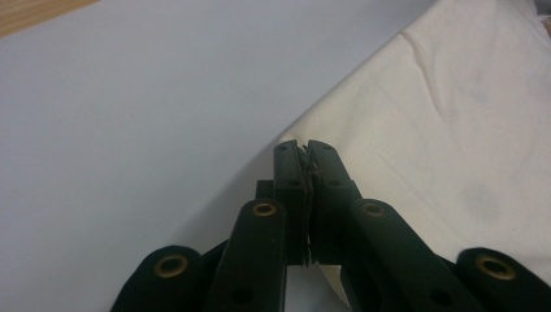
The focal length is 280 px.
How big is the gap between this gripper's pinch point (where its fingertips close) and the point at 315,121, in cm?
6.6

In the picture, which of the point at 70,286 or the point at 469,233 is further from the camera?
the point at 469,233

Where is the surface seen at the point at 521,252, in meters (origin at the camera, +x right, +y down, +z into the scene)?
(0.113, 0.044, 0.129)

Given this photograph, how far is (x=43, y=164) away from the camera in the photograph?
0.143 m

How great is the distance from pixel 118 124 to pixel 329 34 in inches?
6.36

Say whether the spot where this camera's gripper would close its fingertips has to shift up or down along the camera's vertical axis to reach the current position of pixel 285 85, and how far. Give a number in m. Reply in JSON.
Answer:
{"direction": "up", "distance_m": 0.054}

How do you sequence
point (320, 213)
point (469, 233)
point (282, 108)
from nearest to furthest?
point (320, 213) → point (469, 233) → point (282, 108)

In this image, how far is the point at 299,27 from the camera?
21.9 cm

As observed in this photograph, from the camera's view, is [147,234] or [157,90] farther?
[157,90]

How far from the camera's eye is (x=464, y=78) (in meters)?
0.205

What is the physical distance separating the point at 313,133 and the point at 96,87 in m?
0.136

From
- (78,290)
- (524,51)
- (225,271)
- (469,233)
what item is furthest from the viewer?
(524,51)

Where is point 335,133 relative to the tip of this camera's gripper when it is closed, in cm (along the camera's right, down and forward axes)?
(2.7, -2.1, 5.6)

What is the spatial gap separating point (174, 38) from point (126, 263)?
0.154m

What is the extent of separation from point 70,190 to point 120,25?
13.2 cm

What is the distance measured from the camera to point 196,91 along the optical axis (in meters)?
0.177

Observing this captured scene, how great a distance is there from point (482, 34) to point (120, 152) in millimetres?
288

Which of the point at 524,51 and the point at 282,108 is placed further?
the point at 524,51

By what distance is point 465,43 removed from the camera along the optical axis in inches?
8.89

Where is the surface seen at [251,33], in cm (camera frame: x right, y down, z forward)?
(-1.8, -9.2, 21.1)

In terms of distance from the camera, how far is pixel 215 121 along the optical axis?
166 mm

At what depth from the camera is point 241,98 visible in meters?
0.176

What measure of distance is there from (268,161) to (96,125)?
99mm

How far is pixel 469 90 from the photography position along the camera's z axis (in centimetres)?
19.9

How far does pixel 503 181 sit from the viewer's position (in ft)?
0.528

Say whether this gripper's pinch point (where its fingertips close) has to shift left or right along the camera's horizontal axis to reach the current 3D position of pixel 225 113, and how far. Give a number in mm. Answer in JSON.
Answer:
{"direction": "left", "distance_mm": 40}

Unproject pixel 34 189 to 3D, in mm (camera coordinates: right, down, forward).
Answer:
(-118, 16, 136)
